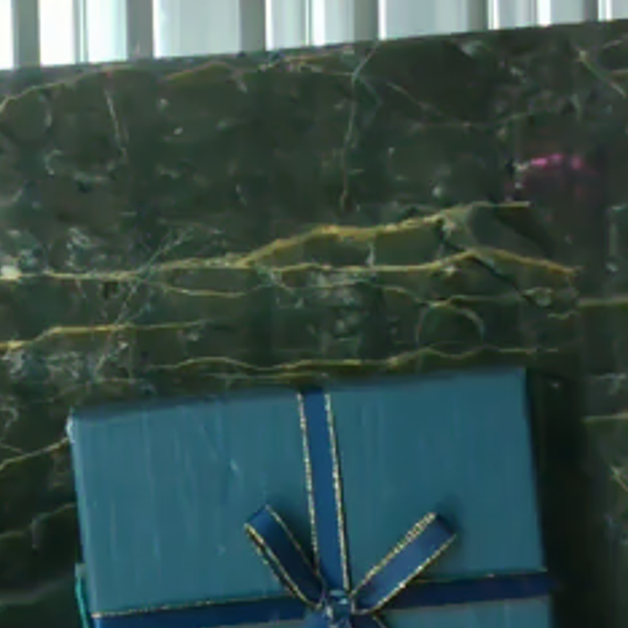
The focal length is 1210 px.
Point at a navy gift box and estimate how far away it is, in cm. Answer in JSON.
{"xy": [315, 546], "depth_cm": 38.7}
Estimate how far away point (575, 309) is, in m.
0.423
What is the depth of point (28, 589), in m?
0.420
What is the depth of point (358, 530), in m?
0.388
